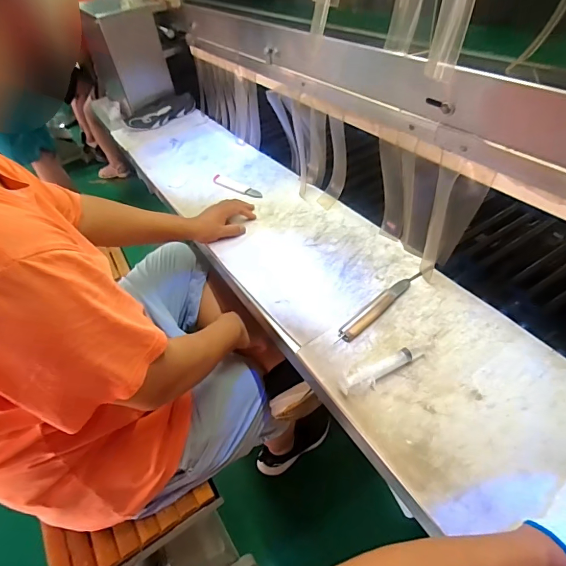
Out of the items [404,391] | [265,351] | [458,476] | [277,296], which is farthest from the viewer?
[265,351]

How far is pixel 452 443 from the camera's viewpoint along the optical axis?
1.667ft

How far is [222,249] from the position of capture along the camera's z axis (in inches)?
34.23

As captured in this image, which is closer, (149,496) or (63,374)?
(63,374)

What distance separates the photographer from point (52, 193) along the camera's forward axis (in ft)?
2.383

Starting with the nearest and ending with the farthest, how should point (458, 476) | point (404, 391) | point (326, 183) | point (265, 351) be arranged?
point (458, 476), point (404, 391), point (265, 351), point (326, 183)

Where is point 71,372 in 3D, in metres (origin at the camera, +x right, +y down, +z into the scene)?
(-0.219, 0.092, 0.423)

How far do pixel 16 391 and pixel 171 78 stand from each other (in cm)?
139.7

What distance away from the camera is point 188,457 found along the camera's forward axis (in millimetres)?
705

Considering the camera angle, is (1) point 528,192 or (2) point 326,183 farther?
(2) point 326,183

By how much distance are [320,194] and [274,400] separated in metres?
0.476

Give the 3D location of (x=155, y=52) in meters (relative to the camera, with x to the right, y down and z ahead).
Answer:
(-0.452, -0.812, 1.444)

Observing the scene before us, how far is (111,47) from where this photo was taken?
4.483 feet

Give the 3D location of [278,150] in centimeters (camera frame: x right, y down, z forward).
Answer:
(-1.2, -37.8, 116.7)

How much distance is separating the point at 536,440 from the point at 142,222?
0.767m

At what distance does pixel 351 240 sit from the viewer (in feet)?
2.716

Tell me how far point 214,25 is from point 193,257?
67.3 centimetres

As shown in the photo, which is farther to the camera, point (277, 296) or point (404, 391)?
point (277, 296)

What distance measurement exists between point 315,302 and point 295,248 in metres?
0.163

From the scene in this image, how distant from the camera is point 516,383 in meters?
0.551

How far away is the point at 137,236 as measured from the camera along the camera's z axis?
33.81 inches

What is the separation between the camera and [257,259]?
2.711 feet

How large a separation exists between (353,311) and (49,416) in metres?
0.453
